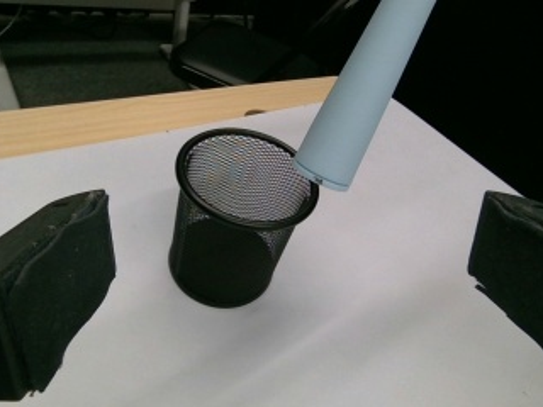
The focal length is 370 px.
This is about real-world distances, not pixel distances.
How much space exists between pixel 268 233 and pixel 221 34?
1053 mm

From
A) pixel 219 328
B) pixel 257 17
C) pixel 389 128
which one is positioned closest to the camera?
pixel 219 328

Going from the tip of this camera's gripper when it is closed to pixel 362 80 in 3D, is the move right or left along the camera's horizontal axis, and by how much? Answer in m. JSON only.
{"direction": "right", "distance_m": 0.031}

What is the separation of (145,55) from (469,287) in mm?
1799

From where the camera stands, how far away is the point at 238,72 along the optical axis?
968 mm

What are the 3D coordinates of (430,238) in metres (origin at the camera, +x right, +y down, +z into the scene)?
(0.166, 0.036, 0.387)

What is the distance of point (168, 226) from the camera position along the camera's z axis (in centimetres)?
30.4

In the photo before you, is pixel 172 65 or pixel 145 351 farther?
pixel 172 65

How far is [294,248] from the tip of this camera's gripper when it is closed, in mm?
215

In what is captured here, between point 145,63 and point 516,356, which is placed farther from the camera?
point 145,63

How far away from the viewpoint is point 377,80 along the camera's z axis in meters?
0.159

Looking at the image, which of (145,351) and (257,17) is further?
(257,17)

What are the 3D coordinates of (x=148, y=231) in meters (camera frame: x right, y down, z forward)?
(-0.099, 0.023, 0.295)

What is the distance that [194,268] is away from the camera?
0.802 feet

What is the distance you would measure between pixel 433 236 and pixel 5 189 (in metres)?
0.398

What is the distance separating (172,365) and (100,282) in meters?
0.174

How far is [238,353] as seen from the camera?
24.7cm

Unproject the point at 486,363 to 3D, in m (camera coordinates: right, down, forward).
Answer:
(0.174, 0.130, 0.297)

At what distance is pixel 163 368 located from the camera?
22.8cm

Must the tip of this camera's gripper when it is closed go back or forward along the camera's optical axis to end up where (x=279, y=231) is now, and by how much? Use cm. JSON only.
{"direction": "forward", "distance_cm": 10.0}

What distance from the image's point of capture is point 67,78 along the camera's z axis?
57.47 inches

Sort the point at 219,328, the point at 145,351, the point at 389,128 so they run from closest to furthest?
1. the point at 145,351
2. the point at 219,328
3. the point at 389,128

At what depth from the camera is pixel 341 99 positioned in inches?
6.64

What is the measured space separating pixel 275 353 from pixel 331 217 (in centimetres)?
15.4

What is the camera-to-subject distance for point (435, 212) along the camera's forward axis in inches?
16.57

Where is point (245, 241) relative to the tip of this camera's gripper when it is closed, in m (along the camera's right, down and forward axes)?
(-0.024, 0.016, 0.100)

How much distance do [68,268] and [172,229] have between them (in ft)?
0.782
